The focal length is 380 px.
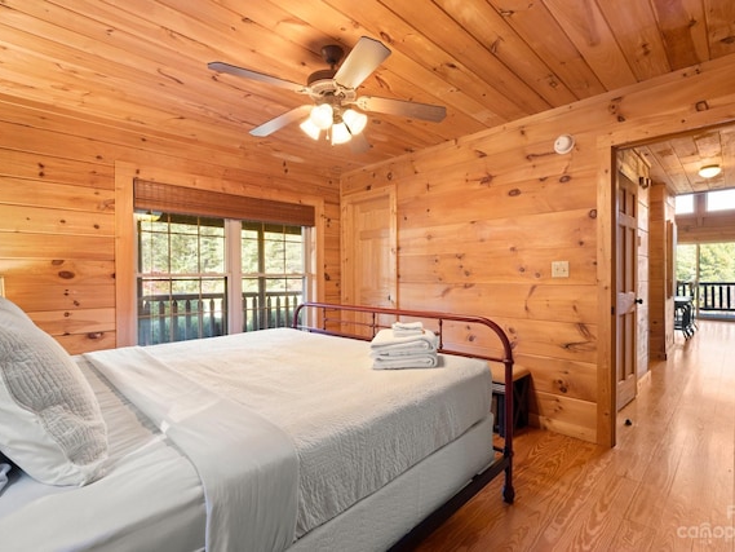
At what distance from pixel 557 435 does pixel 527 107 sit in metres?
2.41

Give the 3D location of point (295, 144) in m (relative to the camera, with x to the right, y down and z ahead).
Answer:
(-0.66, -1.21, 3.56)

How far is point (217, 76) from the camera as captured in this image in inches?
92.7

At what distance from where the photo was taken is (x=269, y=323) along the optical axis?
13.6 ft

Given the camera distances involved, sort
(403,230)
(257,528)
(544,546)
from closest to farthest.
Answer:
1. (257,528)
2. (544,546)
3. (403,230)

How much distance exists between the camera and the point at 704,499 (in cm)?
194

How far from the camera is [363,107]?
2005 mm

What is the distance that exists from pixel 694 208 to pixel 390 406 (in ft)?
34.9

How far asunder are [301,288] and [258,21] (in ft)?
9.61

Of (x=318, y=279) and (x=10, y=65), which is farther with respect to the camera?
(x=318, y=279)

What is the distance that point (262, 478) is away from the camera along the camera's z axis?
39.1 inches

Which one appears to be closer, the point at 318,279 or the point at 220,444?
the point at 220,444

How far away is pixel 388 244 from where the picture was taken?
4146 mm

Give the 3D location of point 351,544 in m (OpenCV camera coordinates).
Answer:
(-0.05, 0.85, 1.23)

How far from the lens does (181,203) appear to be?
345 centimetres

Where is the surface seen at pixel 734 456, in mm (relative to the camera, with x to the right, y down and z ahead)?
(2328, 1147, 2343)

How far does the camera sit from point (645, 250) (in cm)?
406

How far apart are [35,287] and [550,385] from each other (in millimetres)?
3802

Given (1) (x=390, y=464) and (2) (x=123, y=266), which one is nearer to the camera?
(1) (x=390, y=464)

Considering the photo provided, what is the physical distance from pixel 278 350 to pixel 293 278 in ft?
6.81

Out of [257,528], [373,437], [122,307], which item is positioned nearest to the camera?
[257,528]

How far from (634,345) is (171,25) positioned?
4.20 metres

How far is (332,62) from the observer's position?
213cm
